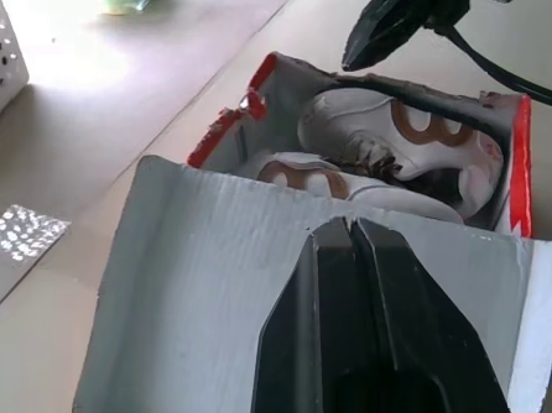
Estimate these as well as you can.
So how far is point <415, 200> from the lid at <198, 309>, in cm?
About 13.2cm
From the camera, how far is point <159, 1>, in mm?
About 617mm
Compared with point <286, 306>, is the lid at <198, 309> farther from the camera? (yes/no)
Yes
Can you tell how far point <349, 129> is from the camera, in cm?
About 34.9cm
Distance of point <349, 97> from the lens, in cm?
About 35.0cm
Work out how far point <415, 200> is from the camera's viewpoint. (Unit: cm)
About 27.0cm
